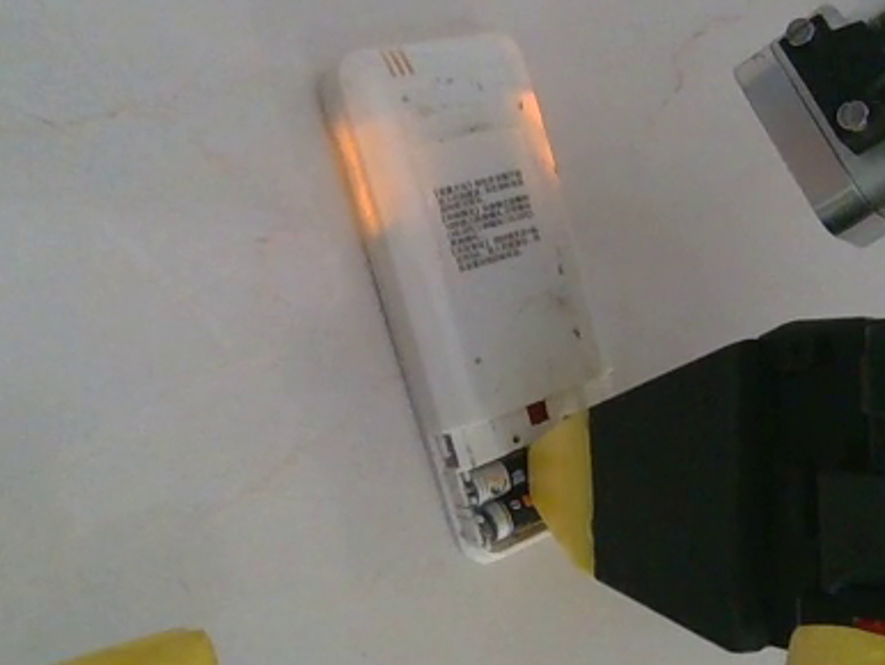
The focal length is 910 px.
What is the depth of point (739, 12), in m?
0.299
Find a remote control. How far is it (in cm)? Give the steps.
Position in the image: (475, 271)
Edge pixels: (386, 315), (571, 261)
Size in the image = √((571 − 386)² + (315 − 261)²) = 193 px
Physical size ≈ 4.9 cm
Depth = focal length × physical size ÷ size in the image = 910 × 4.9 ÷ 193 = 23.1 cm
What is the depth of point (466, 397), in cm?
21.5
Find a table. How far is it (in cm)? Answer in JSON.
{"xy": [30, 134], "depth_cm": 19.0}
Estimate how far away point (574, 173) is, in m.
0.258
